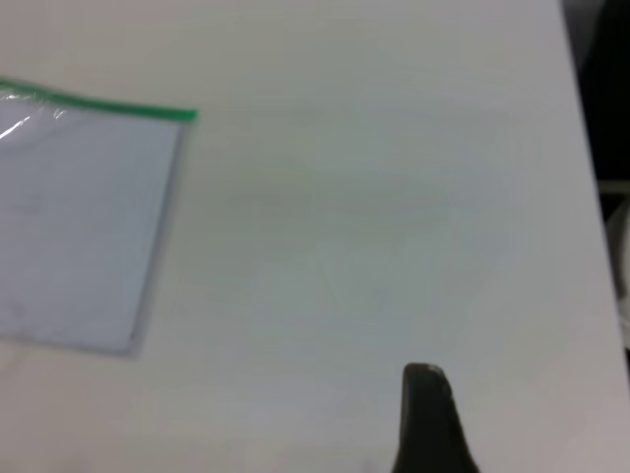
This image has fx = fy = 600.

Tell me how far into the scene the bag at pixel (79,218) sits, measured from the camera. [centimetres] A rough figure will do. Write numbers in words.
fifty-one centimetres

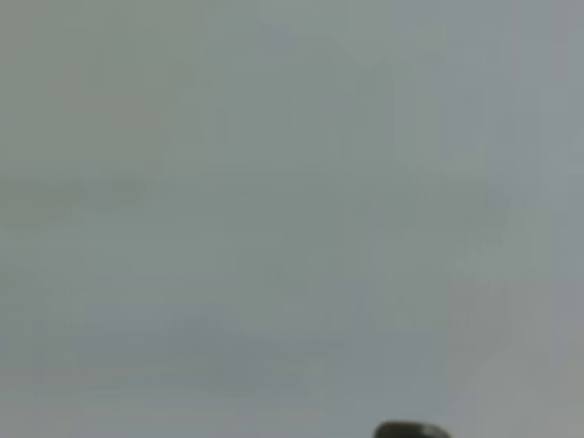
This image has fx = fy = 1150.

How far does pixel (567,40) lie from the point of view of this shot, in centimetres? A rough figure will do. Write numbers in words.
sixty-two centimetres

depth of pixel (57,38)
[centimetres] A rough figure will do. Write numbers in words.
fifty-seven centimetres

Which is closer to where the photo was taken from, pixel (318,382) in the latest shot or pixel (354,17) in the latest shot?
pixel (318,382) in the latest shot

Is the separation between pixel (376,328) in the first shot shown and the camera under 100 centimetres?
yep

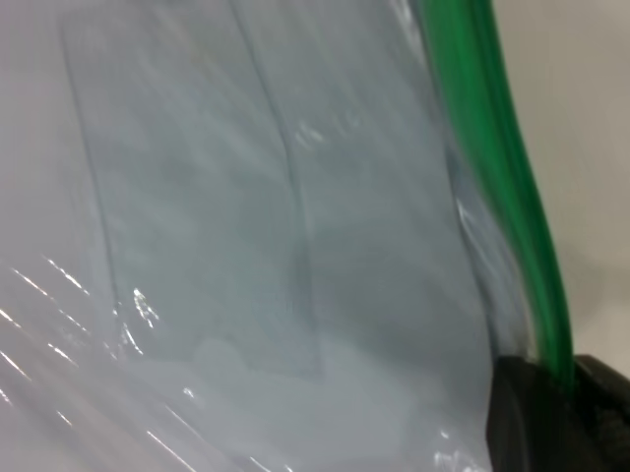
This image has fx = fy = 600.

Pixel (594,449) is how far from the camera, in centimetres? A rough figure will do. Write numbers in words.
nine centimetres

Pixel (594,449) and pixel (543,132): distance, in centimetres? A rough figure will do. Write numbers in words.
thirteen centimetres

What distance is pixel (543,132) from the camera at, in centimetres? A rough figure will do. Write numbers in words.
twenty centimetres

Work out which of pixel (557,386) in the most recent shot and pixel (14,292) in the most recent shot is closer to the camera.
pixel (557,386) in the most recent shot

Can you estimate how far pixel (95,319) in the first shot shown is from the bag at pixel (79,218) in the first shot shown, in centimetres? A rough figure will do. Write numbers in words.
nine centimetres

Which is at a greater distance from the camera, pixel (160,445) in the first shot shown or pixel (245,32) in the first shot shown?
pixel (245,32) in the first shot shown

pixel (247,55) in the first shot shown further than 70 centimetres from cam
nope

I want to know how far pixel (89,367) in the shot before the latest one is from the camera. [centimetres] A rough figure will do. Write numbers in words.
forty-eight centimetres

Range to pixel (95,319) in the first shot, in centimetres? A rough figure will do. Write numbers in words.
forty-eight centimetres

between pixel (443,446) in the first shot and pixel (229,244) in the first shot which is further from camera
pixel (229,244) in the first shot

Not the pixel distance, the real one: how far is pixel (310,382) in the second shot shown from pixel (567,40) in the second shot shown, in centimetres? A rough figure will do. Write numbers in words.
twenty-five centimetres

